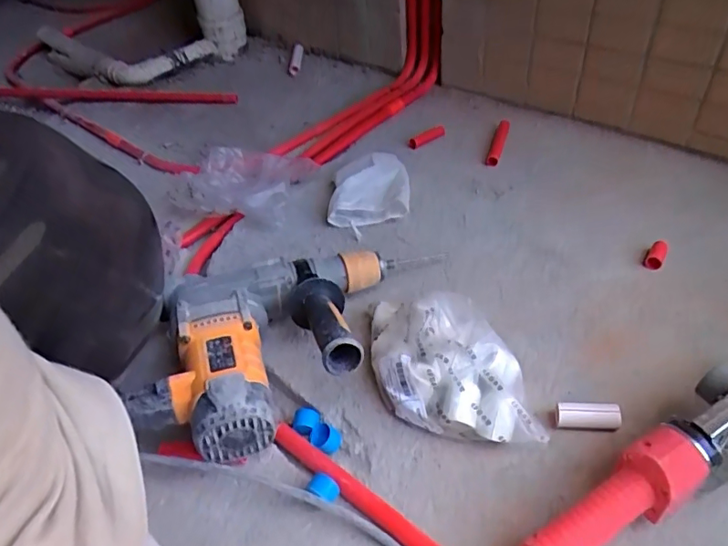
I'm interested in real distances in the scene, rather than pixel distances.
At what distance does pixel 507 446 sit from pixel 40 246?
0.474 meters

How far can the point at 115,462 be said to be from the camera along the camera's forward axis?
22.6 cm

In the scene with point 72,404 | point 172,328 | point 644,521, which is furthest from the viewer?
point 172,328

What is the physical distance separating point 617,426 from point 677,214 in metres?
0.419

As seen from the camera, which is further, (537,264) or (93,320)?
(537,264)

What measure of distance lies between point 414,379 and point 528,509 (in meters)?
0.159

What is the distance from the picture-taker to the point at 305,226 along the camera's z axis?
2.655 feet

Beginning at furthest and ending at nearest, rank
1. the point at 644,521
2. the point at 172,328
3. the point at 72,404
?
the point at 172,328, the point at 644,521, the point at 72,404

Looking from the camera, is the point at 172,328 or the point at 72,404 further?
the point at 172,328

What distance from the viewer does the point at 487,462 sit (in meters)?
0.536

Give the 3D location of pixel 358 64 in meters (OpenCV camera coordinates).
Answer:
(-0.013, -0.447, 1.137)

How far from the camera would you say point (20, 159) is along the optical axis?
0.206 metres

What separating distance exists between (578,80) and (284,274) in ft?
2.557

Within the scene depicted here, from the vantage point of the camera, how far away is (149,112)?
111.1cm

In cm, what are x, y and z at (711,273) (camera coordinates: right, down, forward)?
(44.7, 0.1, 68.4)

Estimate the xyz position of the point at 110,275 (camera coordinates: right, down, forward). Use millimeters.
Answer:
(-107, 1, 225)

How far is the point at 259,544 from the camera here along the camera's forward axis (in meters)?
0.494

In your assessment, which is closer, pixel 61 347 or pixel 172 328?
pixel 61 347

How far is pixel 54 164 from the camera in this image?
8.63 inches

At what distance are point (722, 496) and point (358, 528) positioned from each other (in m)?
0.332

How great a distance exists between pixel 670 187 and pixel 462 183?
1.074 feet

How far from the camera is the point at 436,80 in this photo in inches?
40.47

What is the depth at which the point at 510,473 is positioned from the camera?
1.718ft
